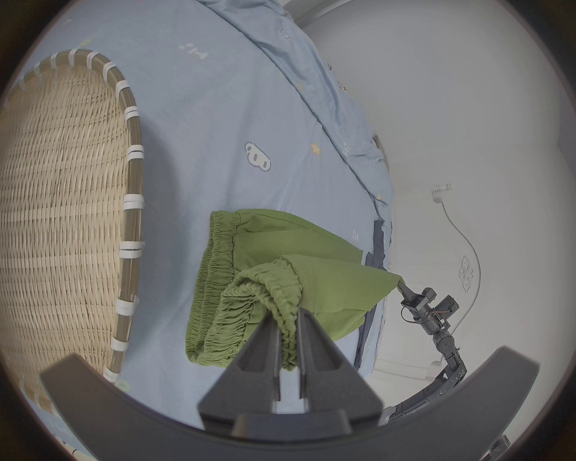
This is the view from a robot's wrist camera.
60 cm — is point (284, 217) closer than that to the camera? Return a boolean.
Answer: true
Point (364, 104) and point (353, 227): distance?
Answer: 131.9 cm
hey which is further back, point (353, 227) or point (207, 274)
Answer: point (353, 227)
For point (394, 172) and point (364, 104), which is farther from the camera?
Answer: point (394, 172)
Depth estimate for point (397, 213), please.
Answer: 113.2 cm
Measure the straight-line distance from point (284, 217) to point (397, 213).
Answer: 128.4 cm
